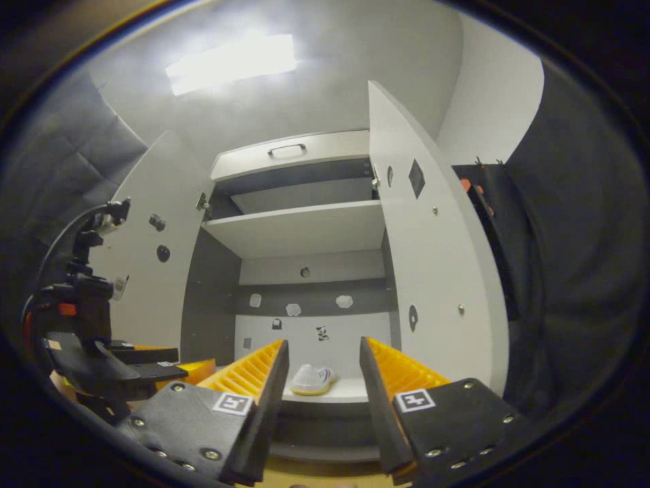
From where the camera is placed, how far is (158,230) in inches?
14.28

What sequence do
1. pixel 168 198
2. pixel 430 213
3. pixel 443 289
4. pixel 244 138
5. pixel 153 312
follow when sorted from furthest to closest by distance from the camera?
pixel 244 138, pixel 168 198, pixel 153 312, pixel 430 213, pixel 443 289

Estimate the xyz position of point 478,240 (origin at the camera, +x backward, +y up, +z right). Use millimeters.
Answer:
(-118, 3, 102)

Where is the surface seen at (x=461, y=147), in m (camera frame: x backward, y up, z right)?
(-1.412, 0.944, 1.167)

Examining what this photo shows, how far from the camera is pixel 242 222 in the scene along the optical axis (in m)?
0.54

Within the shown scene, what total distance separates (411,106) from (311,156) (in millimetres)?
1772

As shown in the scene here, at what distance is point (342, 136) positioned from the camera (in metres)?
0.59

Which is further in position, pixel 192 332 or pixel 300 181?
pixel 300 181

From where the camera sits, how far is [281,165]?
22.00 inches

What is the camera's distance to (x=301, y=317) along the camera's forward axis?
620mm

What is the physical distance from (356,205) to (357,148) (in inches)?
8.39

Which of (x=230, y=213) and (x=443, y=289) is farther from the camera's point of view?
(x=230, y=213)

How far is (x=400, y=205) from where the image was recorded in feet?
0.99

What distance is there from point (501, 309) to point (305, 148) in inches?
24.74

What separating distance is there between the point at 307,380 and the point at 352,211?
0.42 meters

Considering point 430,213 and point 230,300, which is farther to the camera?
point 230,300

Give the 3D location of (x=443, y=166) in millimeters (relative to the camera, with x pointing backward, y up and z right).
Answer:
(-153, 75, 101)

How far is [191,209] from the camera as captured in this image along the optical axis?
48.1cm

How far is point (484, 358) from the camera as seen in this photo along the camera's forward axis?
0.09 metres

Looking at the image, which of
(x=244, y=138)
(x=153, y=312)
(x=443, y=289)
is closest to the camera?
(x=443, y=289)

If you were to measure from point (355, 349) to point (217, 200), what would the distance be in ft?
2.13

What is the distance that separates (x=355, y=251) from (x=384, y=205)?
29.9cm

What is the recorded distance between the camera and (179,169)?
427 mm
